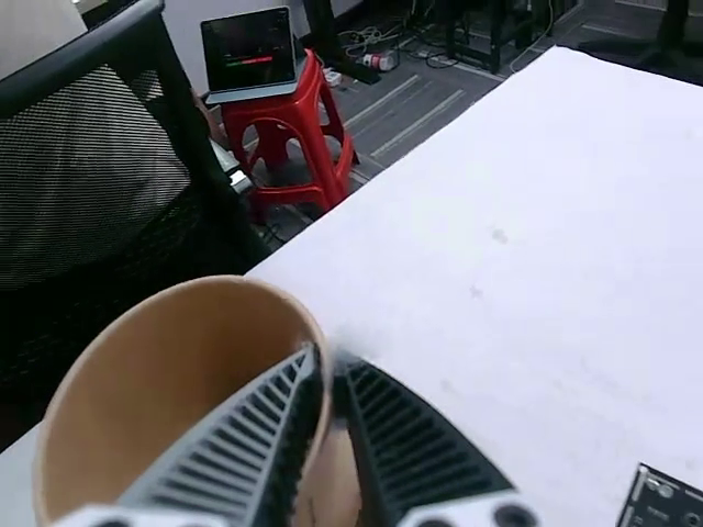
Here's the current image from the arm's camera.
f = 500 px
nearest to cam (pixel (568, 377)|pixel (134, 41)) - pixel (568, 377)
proximity winner pixel (526, 19) vs pixel (695, 347) - pixel (695, 347)
Distance (pixel (695, 347), pixel (436, 402)) - 176 millimeters
pixel (655, 490) camera range - 295 millimeters
depth of pixel (436, 402) - 342 millimeters
